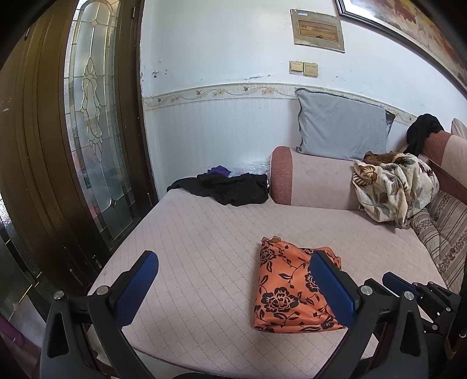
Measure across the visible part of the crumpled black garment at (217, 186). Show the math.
Physical span ≈ 13.7 cm
Edge pixels: (217, 202), (218, 173)
Span in the image = √((218 - 217)² + (202 - 173)²) = 29 px
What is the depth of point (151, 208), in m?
1.17
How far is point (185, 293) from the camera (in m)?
0.39
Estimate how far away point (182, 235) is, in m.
0.60
